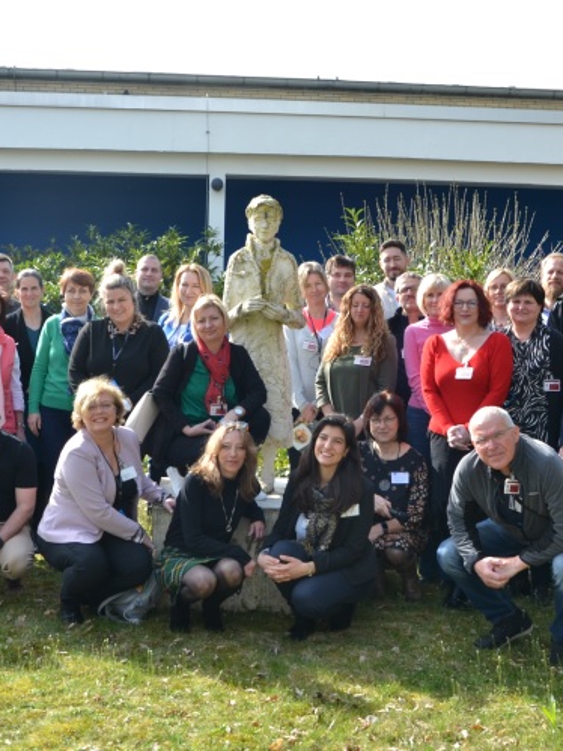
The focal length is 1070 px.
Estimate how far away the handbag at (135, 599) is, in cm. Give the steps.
Opposite edges: (98, 614), (159, 578)
Real size ≈ 37.2 cm
Size in pixels = √((159 - 98)² + (614 - 578)²) = 71 px
Depth = focal length · real size / size in pixels = 1070 · 37.2 / 71 = 560.6 cm
